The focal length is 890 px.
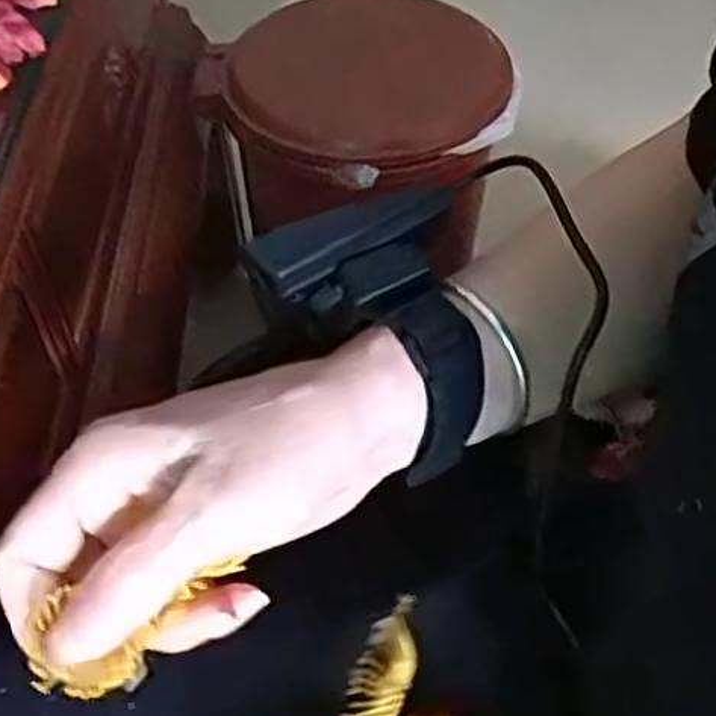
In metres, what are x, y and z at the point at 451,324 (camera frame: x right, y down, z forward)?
(0.030, -0.011, 0.291)

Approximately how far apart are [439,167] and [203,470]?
549 mm

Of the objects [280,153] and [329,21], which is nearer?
[280,153]

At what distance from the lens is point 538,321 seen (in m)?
0.32

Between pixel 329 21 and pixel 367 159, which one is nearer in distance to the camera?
pixel 367 159

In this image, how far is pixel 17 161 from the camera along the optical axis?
415 millimetres

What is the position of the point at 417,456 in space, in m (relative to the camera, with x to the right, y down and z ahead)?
(0.019, 0.033, 0.299)

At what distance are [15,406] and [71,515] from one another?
0.704 feet

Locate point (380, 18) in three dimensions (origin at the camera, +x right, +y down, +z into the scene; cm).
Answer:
(2.3, -36.3, 96.3)

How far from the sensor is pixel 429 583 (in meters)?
0.32

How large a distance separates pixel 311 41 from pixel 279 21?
6.4 cm

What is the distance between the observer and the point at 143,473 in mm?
254

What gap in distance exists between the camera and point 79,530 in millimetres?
256

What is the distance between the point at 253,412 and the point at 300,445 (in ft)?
0.05

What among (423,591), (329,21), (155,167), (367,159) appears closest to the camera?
(423,591)

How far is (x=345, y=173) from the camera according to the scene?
28.98 inches

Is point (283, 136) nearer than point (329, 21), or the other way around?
point (283, 136)

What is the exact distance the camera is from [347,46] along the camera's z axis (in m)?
0.97

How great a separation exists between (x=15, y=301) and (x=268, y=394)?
0.25m

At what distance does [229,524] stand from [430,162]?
1.807ft

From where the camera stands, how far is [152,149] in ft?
2.63

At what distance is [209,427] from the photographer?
0.25 metres

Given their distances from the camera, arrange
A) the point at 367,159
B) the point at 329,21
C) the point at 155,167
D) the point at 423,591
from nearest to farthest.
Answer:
the point at 423,591 < the point at 367,159 < the point at 155,167 < the point at 329,21
